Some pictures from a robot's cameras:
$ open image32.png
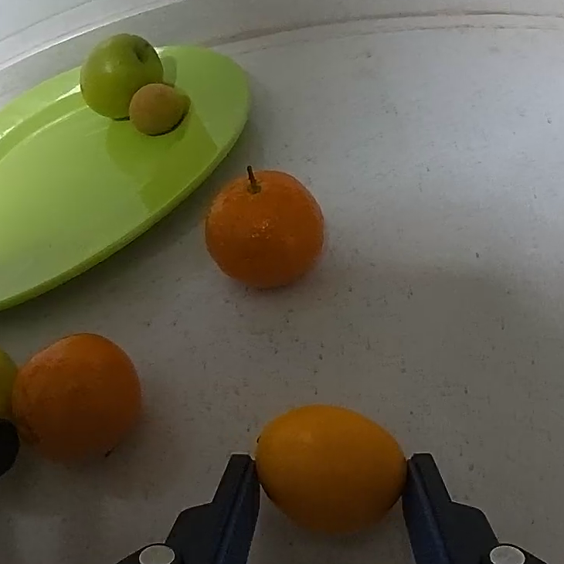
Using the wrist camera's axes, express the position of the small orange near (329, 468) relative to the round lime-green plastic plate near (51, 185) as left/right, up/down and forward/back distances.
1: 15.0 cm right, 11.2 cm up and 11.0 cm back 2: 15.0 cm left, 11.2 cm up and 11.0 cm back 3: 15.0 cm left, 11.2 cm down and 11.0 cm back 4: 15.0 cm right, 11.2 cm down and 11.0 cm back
4

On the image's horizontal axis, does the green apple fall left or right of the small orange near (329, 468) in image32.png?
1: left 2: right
1

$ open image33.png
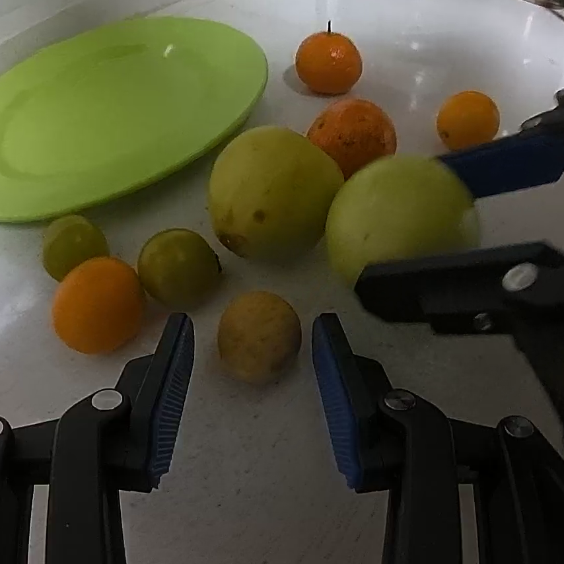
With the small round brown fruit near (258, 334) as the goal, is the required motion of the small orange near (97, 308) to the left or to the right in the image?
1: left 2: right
2

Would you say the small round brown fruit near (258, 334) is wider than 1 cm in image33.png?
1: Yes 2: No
1

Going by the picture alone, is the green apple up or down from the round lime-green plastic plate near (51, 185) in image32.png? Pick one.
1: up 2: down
1

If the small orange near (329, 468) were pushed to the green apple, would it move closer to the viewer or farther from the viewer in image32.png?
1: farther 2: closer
1

